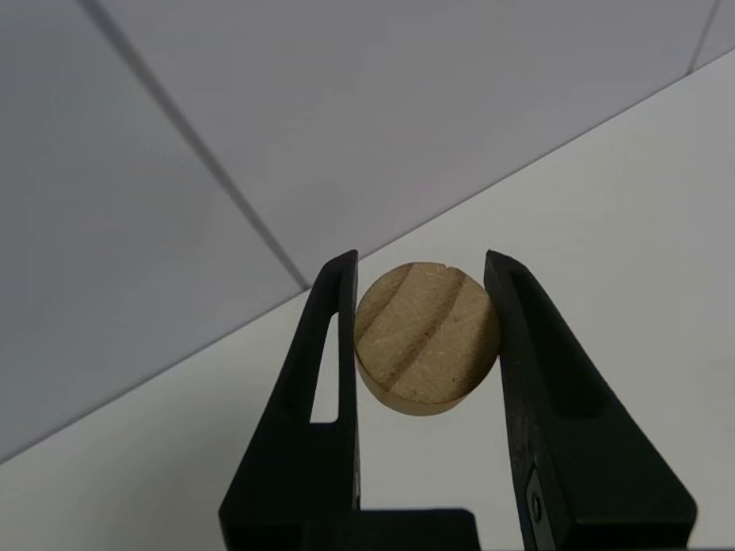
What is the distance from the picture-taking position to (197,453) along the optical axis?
412 mm

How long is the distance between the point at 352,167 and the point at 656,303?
251 mm

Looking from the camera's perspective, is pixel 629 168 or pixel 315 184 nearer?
pixel 315 184

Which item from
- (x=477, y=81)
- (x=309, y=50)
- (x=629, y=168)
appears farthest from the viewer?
(x=629, y=168)

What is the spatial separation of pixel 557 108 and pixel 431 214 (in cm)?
13.2

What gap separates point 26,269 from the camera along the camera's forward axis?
0.281 metres

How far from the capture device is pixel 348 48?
26.7cm

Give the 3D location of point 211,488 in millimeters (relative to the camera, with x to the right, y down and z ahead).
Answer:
(-121, 165, 397)

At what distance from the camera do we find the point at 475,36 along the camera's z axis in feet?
0.992

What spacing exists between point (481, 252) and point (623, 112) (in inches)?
7.56

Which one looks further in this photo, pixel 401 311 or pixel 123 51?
pixel 123 51

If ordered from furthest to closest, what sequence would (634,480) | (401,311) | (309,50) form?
(309,50)
(401,311)
(634,480)

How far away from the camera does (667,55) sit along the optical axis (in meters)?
0.423

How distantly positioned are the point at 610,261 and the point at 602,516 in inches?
15.06

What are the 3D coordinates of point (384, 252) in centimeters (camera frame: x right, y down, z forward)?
(1.5, -2.0, 45.3)

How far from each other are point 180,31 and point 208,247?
0.148 m

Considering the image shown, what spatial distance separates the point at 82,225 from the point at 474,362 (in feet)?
0.818

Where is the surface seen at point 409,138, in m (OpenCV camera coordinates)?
(0.029, -0.094, 0.350)

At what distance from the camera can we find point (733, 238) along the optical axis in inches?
15.23

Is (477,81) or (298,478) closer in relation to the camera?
(298,478)

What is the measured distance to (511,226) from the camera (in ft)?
1.432

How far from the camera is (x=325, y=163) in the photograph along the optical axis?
32.8 centimetres

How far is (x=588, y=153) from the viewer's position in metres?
0.451
